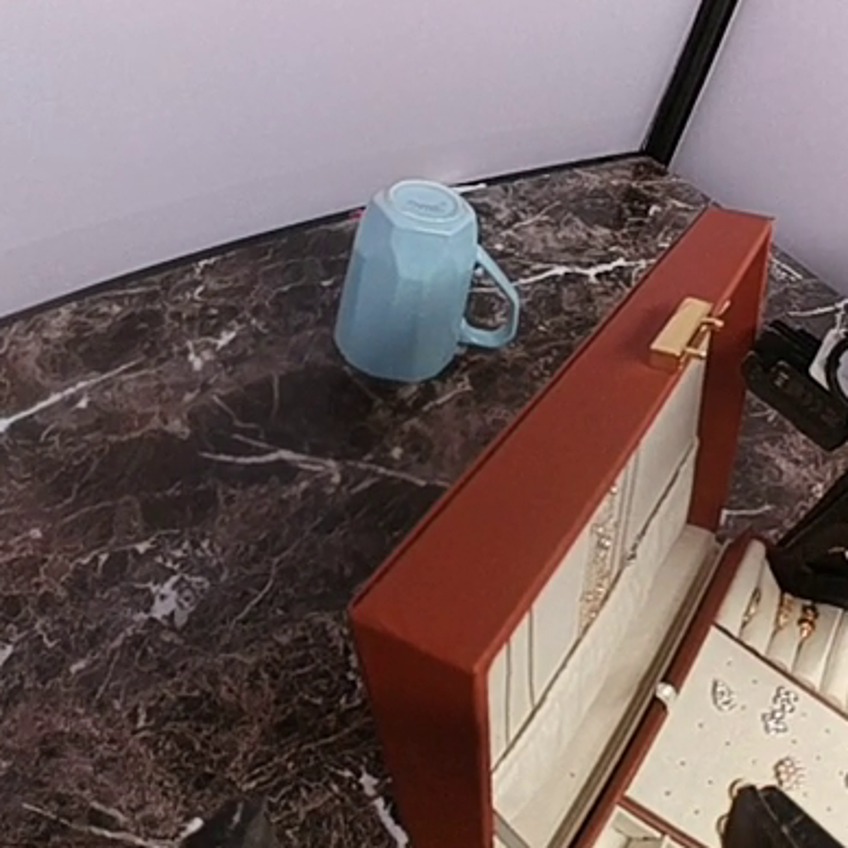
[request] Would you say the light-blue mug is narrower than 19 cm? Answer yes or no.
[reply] yes
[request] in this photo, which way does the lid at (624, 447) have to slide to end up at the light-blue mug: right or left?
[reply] left
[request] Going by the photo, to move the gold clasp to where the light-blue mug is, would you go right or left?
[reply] left
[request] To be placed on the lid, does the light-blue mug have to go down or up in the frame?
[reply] down
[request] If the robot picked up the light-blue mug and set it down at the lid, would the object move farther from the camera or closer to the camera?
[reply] closer
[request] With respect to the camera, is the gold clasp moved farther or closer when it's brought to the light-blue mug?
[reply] farther
